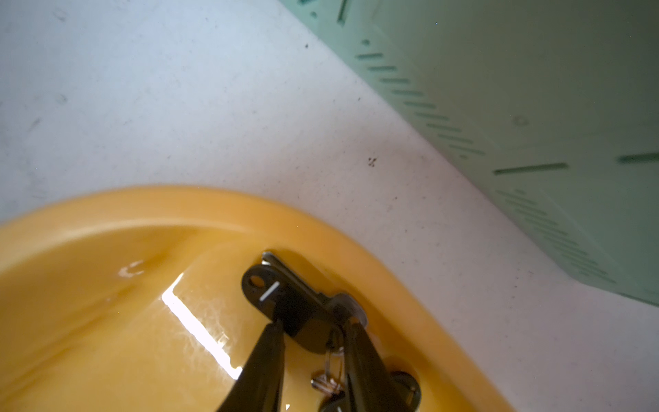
The depth of the black-tagged key seen at column 285, row 300 is four inches.
Measured from the camera, the point at column 231, row 266 is four inches away.
The range from the camera to the point at column 313, row 282 is four inches.
Measured in 3D, the distance from the point at column 259, row 50 to the black-tagged key seen at column 285, row 300 is four inches.
Relative to the camera, the point at column 115, row 125 sits at a depth of four inches.
From the lens, the point at column 460, row 229 is about four inches away.
As far as I can tell, the point at column 259, row 50 is four inches from the camera.
